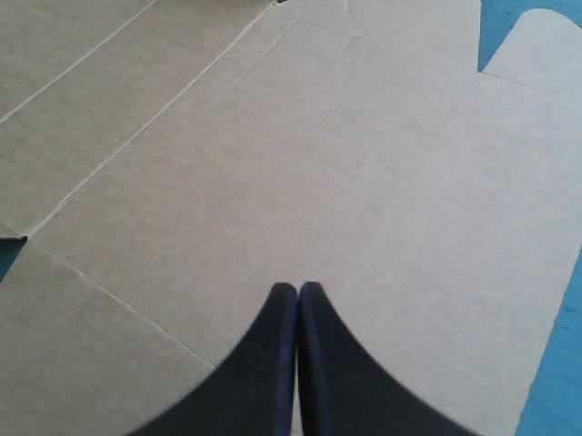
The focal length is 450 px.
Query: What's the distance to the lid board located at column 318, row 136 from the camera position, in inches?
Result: 12.3 in
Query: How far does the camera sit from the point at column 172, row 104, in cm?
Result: 33.5 cm
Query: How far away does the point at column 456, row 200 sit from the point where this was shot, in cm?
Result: 28.0 cm
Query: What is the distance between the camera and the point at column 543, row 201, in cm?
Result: 27.8 cm
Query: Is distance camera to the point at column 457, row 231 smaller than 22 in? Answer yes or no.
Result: yes
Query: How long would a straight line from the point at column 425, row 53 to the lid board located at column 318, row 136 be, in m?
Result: 0.120 m
